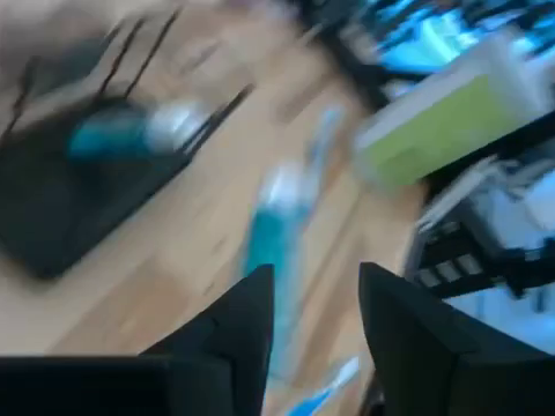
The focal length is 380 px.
* **shallower of pixel (441, 340) and pixel (517, 205):** pixel (441, 340)
* **pixel (312, 357) depth estimate:** 0.327 m
* **distance camera to pixel (465, 114):** 0.404 m
* **pixel (470, 113) depth from viewpoint:** 0.401 m
* **pixel (459, 132) depth:** 0.417 m
* **estimated depth of pixel (108, 281):** 0.246 m
